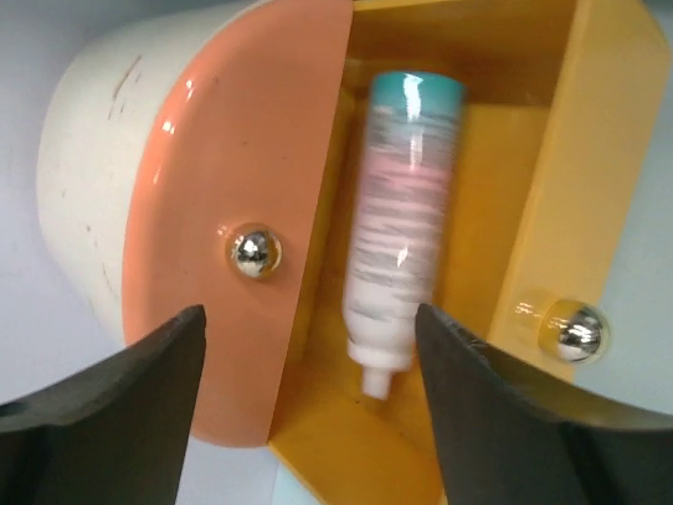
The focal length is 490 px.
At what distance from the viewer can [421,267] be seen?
23.3 cm

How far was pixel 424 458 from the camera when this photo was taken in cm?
26.4

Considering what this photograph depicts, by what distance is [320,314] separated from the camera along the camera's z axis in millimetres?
315

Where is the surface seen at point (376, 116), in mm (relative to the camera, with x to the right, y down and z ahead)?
(19, -64, 228)

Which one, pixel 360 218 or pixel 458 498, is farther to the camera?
pixel 360 218

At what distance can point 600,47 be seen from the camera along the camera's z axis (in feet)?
0.48

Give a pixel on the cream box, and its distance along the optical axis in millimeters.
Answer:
(102, 150), 203 millimeters

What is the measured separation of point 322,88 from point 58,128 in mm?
152

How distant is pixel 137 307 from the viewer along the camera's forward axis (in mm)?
188

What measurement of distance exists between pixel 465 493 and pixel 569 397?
0.04 meters

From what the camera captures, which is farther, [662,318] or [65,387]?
[662,318]

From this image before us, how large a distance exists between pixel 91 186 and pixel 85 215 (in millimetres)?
15

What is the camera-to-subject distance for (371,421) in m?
0.28

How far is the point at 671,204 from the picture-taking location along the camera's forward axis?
10.59 inches

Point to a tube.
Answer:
[402,214]

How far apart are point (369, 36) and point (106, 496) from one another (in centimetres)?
21.2

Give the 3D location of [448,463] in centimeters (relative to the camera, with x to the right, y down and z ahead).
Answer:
(2.6, 4.8, 11.2)

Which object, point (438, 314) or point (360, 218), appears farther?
point (360, 218)

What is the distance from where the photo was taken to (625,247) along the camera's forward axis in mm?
285
